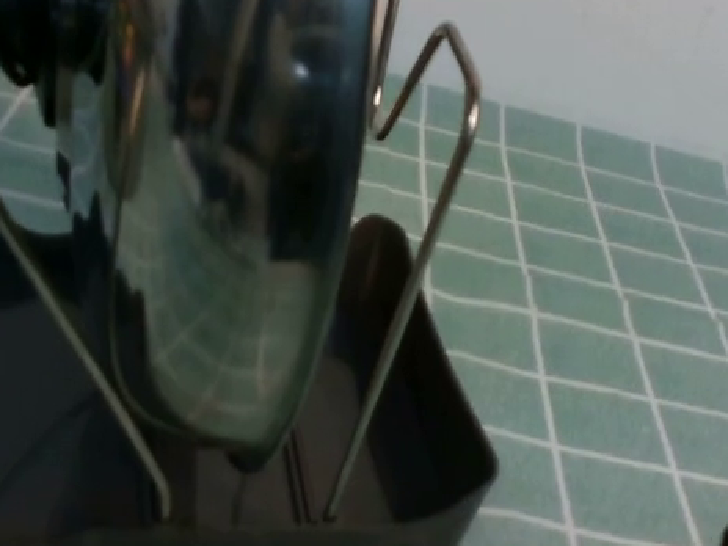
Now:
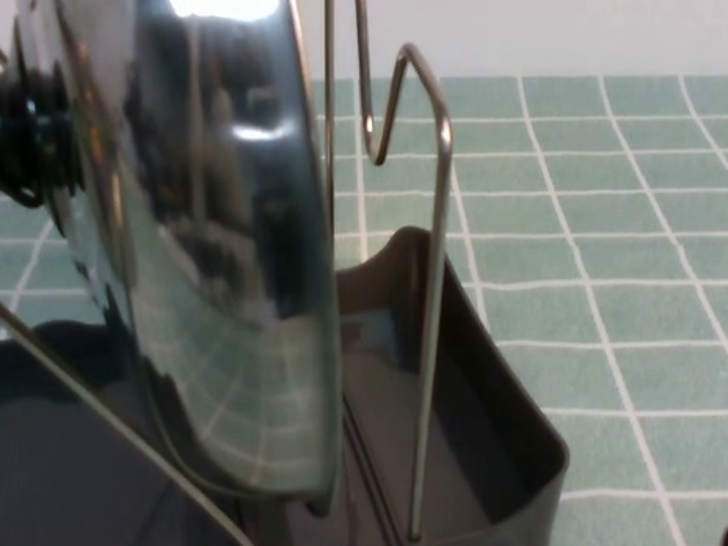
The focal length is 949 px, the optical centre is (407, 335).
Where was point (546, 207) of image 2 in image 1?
[507, 233]
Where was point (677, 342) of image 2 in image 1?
[608, 389]
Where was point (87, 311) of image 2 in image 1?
[27, 219]
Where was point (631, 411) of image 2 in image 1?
[554, 444]
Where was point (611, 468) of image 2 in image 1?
[527, 494]
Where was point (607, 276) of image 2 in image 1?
[554, 312]
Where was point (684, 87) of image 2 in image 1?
[654, 155]
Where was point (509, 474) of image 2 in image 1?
[429, 477]
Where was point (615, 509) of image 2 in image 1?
[525, 533]
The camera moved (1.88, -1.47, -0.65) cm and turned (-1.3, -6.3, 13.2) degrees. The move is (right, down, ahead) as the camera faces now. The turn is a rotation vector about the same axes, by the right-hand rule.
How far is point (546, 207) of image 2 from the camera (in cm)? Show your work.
Same point in image 1: (507, 233)
Lens distortion: small
Without the rotation = (507, 233) rotated by (1.3, 6.3, -13.2) degrees = (585, 177)
Parallax in x = 585 - 546 = 39 px
Pixels from centre = 585 - 407 = 178 px
Depth = (focal length · move right - pixels from centre · move ahead) / parallax = (949 · 1.88 - 178 · (-0.65)) / 39 = (1784.12 - (-115.7)) / 39 = 1899.82 / 39 = 48.7 cm
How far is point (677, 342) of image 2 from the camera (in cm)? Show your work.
Same point in image 1: (608, 389)
Lens distortion: small
Without the rotation = (608, 389) rotated by (1.3, 6.3, -13.2) degrees = (724, 308)
Parallax in x = 724 - 677 = 47 px
Pixels from centre = 724 - 407 = 317 px
Depth = (focal length · move right - pixels from centre · move ahead) / parallax = (949 · 1.88 - 317 · (-0.65)) / 47 = (1784.12 - (-206.05)) / 47 = 1990.17 / 47 = 42.3 cm
